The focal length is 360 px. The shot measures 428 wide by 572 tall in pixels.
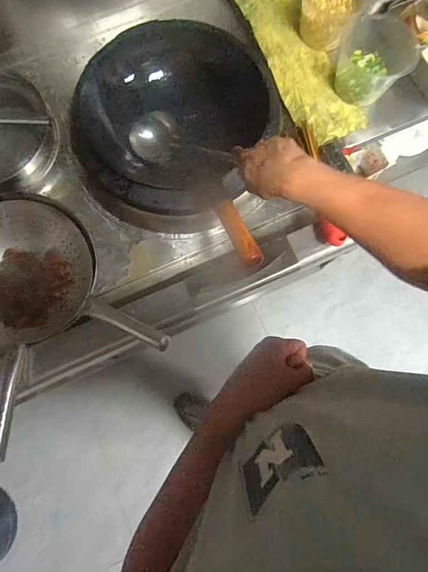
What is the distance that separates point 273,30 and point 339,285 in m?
0.862

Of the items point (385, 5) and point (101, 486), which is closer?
point (385, 5)

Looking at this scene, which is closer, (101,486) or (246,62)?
(246,62)

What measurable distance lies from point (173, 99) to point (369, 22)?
20.05 inches

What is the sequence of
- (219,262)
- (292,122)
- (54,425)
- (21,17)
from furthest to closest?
(54,425)
(21,17)
(292,122)
(219,262)

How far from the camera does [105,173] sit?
0.786m

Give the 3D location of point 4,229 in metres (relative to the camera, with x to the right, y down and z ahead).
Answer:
(-0.457, -0.123, 0.759)

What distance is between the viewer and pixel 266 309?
59.39 inches

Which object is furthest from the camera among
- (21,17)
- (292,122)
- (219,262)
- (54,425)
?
(54,425)

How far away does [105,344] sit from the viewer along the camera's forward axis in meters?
0.851

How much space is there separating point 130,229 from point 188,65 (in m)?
0.387

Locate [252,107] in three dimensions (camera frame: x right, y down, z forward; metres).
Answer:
(0.084, -0.394, 0.793)

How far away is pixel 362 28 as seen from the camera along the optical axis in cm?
87.9

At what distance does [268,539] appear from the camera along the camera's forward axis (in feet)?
0.806

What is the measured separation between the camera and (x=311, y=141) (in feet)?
2.695

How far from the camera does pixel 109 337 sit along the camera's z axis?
85.1cm

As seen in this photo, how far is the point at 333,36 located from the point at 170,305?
759 millimetres

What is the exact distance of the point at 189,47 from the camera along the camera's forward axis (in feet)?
2.584

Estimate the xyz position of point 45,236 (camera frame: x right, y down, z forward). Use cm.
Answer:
(-37.3, -10.9, 77.3)

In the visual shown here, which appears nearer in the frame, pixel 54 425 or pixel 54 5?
pixel 54 5

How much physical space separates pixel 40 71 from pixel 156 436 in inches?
51.17

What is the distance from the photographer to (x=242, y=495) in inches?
12.20

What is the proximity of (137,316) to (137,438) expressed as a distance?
0.860m
